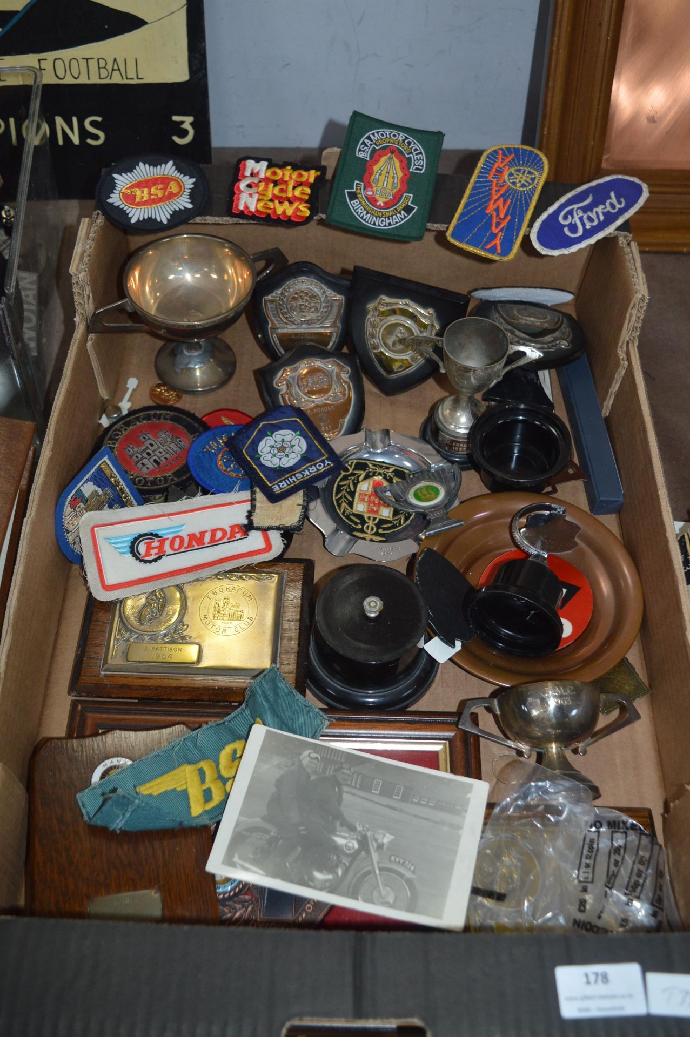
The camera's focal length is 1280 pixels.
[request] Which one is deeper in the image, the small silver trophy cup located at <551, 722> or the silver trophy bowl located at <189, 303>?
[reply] The silver trophy bowl.
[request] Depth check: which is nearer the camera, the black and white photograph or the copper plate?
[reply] The black and white photograph.
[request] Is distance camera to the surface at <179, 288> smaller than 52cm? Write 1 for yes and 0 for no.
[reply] 0
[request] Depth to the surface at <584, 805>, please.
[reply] 70.7cm.
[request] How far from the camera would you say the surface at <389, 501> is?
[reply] 80.2cm.
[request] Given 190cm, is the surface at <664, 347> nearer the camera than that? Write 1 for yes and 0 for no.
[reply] 1
